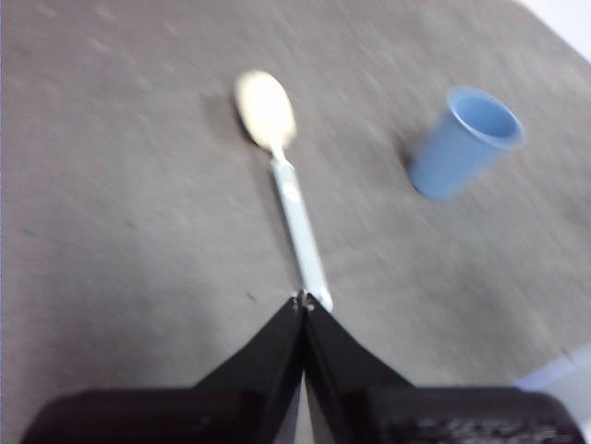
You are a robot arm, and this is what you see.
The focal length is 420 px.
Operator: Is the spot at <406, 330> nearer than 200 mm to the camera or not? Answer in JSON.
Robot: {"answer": false}
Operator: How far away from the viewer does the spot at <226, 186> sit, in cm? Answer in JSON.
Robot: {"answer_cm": 41.8}
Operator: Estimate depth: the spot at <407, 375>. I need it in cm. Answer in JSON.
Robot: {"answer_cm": 35.5}
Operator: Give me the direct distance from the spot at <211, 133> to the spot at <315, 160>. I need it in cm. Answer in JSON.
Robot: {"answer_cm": 11.9}
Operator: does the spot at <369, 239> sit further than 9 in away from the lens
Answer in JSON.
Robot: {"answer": true}
